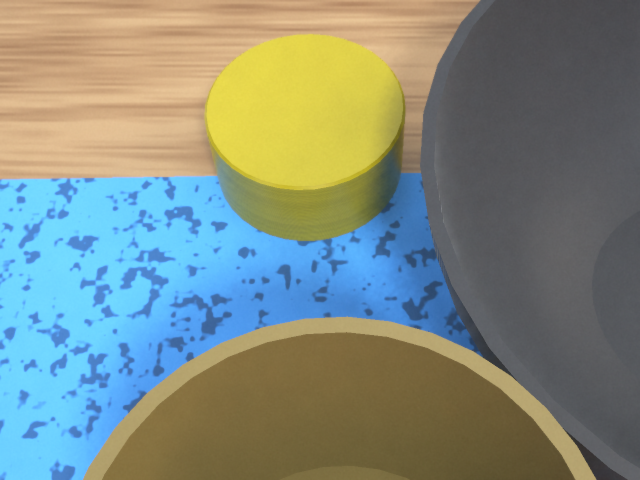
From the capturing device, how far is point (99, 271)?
25.3cm

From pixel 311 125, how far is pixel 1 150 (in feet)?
0.354

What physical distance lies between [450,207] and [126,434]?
0.098m

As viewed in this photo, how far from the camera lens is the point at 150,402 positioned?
14.4 centimetres

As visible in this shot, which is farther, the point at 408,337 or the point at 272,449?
the point at 272,449

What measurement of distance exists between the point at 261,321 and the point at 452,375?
9.9 cm

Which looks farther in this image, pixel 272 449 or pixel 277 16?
pixel 277 16

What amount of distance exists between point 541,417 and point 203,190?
152mm

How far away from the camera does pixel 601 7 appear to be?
0.780ft

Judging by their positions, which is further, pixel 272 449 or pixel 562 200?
pixel 562 200

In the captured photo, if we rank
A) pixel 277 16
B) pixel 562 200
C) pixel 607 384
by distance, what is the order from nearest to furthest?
pixel 607 384 < pixel 562 200 < pixel 277 16

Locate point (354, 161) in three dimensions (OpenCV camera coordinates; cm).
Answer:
(0.9, -2.2, 23.5)

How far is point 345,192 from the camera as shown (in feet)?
0.778

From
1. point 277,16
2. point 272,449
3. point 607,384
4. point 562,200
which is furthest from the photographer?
point 277,16

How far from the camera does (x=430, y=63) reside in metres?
0.292

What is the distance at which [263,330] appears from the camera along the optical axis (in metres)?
0.150

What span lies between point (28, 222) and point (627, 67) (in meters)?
0.185

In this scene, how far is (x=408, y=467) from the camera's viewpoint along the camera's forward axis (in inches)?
8.11

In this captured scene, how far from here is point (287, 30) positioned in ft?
0.994

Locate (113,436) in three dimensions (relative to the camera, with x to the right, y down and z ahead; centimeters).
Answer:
(-3.4, 3.2, 14.1)

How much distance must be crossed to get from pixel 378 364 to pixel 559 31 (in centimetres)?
12.3

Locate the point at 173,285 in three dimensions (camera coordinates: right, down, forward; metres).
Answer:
(-0.043, 0.013, 0.250)

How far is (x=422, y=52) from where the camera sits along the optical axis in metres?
0.295
